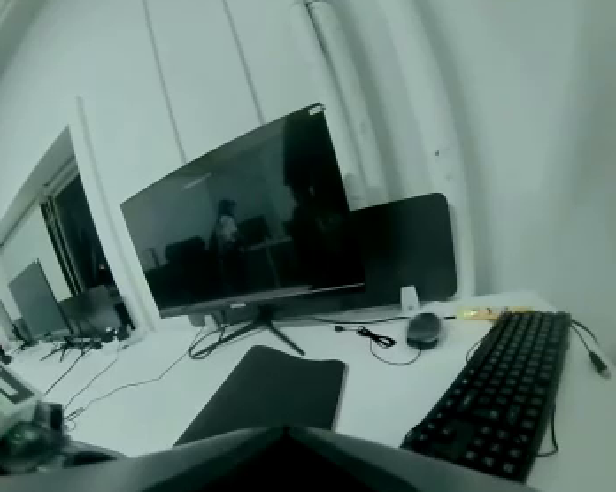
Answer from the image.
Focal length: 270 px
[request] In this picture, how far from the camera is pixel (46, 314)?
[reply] Looks like 92 centimeters.
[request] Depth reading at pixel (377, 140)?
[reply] Maybe 68 centimeters.
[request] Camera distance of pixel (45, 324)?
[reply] Pixel (45, 324) sits about 96 centimeters away.
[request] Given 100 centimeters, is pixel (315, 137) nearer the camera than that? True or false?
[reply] True.
